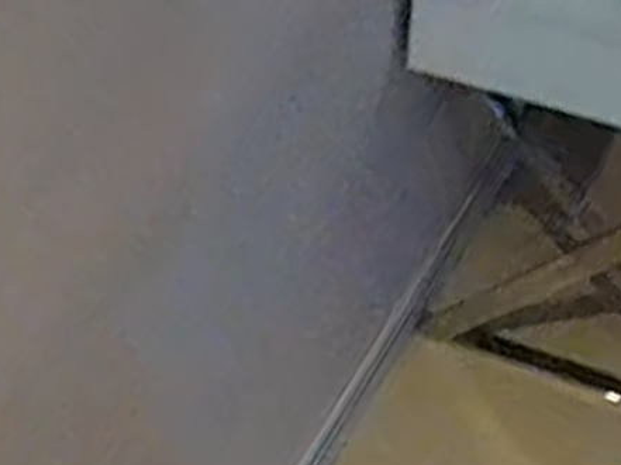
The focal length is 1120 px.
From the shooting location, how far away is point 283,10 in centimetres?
156.4

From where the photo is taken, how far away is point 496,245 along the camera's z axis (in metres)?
1.75

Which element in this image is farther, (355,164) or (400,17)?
(355,164)

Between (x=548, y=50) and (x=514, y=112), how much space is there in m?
0.17

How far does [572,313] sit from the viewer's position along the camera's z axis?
70.78 inches

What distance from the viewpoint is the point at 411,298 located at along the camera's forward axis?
1.87 metres

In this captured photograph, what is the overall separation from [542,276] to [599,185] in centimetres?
26.0

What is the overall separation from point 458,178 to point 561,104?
0.31 meters

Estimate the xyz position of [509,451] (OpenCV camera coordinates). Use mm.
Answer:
(336, 372, 1861)

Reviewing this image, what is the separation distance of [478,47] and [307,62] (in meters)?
0.30

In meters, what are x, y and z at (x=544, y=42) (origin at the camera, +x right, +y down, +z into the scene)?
(0.283, -0.230, 1.338)

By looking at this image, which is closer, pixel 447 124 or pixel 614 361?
pixel 447 124

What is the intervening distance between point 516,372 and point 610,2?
724mm

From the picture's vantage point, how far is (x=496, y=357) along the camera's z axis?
185.1cm

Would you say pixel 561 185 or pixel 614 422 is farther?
pixel 614 422

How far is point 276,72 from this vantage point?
1.65 meters

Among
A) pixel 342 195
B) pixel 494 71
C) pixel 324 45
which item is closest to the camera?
pixel 494 71

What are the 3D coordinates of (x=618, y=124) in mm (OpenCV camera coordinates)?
(387, -136, 1377)

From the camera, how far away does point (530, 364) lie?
6.000 feet

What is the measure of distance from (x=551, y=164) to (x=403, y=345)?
0.51 meters

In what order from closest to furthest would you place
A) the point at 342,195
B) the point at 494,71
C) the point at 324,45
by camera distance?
the point at 494,71, the point at 324,45, the point at 342,195

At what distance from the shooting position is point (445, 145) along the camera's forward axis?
1.62m

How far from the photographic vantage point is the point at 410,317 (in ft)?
6.23
